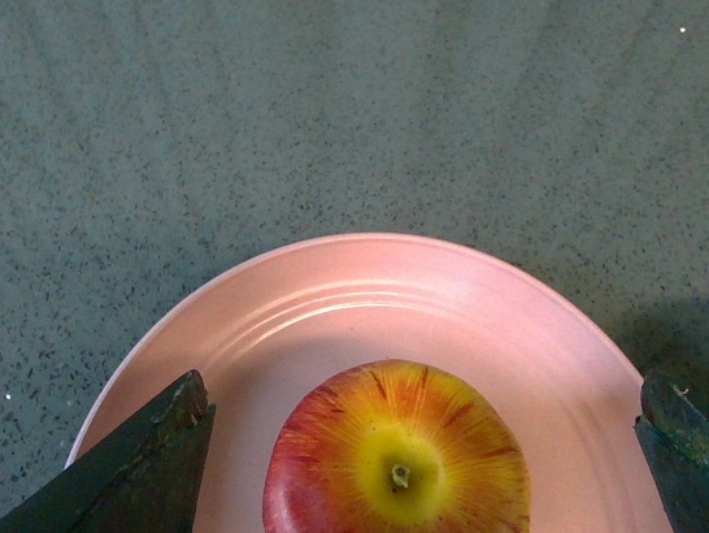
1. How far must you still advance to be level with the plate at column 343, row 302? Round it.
That'd be 10 cm.
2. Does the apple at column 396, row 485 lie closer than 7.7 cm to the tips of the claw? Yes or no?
yes
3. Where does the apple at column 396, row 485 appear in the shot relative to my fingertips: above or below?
In the shot, the apple at column 396, row 485 is below the fingertips.
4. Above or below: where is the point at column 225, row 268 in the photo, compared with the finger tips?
The point at column 225, row 268 appears above the finger tips in the photo.
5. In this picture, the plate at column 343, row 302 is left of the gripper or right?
Looks like left.
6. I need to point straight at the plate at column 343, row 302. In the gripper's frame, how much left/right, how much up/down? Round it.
Move 2 cm left and 5 cm down.
